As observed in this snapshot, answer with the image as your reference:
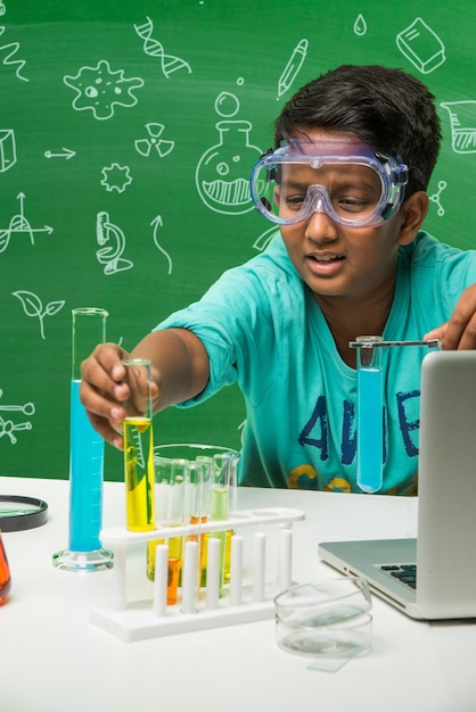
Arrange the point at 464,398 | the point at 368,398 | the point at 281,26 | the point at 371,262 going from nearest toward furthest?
the point at 464,398 → the point at 368,398 → the point at 371,262 → the point at 281,26

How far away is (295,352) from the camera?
1.79 meters

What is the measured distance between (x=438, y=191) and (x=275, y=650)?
6.73 feet

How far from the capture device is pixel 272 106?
2.77 m

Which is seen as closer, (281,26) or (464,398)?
(464,398)

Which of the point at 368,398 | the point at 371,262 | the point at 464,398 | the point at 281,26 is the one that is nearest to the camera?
the point at 464,398

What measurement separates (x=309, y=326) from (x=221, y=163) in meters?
1.13

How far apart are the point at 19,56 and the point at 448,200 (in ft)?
4.31

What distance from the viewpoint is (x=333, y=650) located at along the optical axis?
2.90 ft

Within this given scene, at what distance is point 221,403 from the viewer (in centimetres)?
281

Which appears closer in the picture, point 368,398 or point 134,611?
point 134,611

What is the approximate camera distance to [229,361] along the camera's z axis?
1.62m

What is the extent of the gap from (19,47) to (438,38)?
121 centimetres

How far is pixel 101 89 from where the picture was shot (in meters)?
2.85

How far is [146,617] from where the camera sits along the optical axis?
0.94m

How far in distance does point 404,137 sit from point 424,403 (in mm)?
888

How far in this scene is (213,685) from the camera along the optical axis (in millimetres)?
809

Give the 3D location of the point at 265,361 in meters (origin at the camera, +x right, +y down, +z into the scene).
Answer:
(0.05, 0.01, 1.79)

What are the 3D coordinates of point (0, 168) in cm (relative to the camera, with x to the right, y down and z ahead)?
(-71, -56, 290)

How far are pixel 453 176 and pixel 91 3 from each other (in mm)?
1152

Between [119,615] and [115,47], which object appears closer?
[119,615]

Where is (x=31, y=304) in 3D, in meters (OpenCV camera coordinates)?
(-0.61, -0.15, 2.90)

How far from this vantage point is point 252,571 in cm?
112
